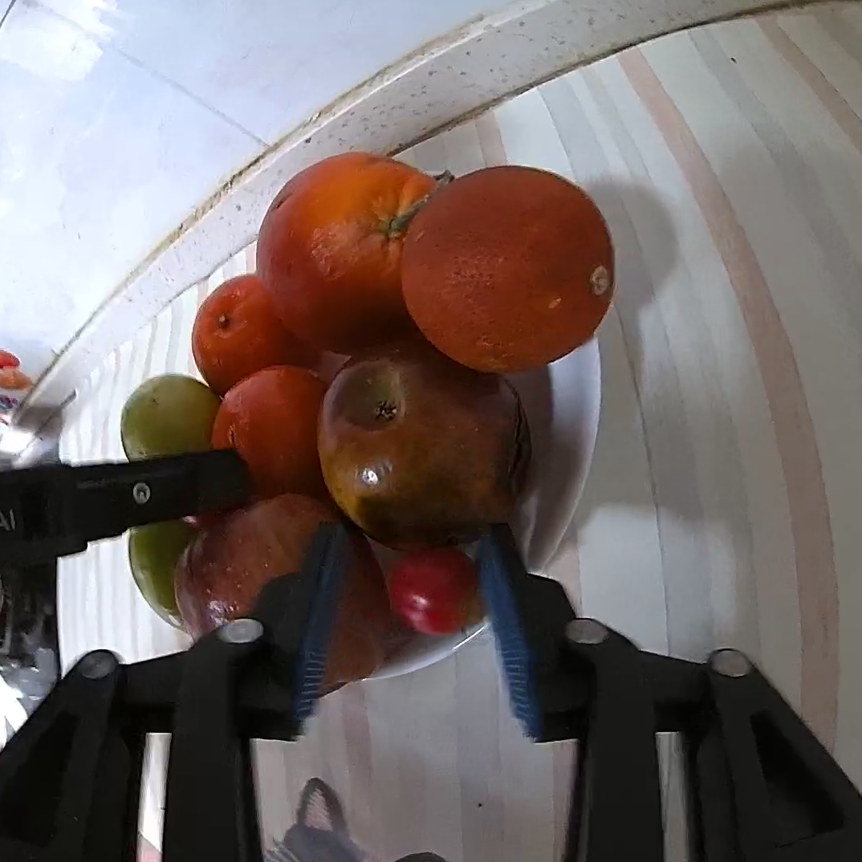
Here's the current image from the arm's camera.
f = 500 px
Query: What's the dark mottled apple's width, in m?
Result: ~0.054 meters.
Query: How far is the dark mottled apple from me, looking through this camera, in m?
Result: ~0.116 meters.
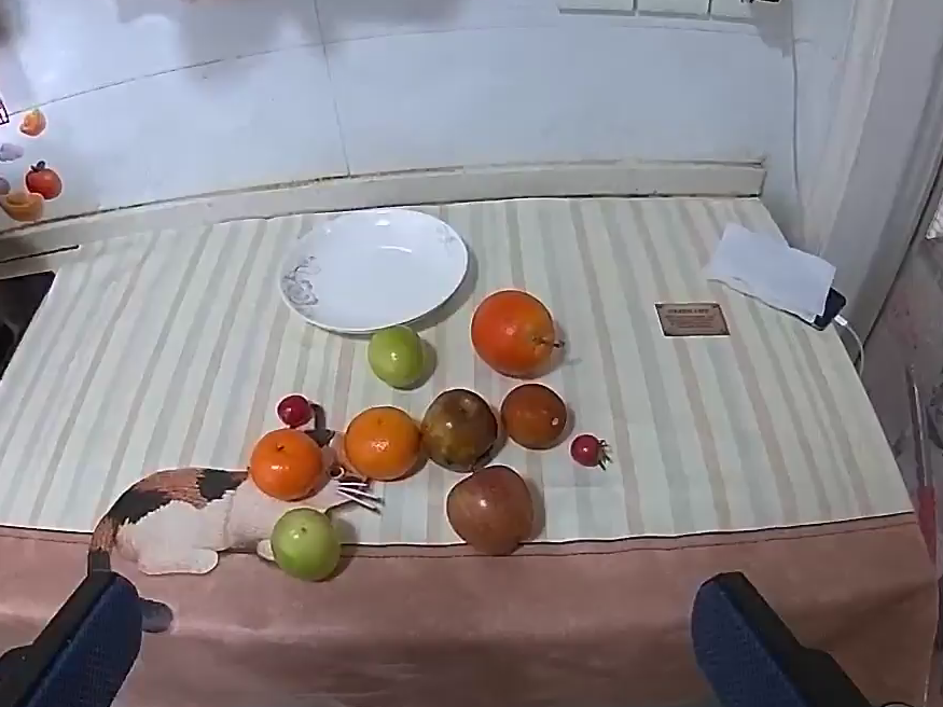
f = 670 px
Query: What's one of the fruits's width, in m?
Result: ~0.073 meters.
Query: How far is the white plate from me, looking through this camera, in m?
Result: ~0.741 meters.
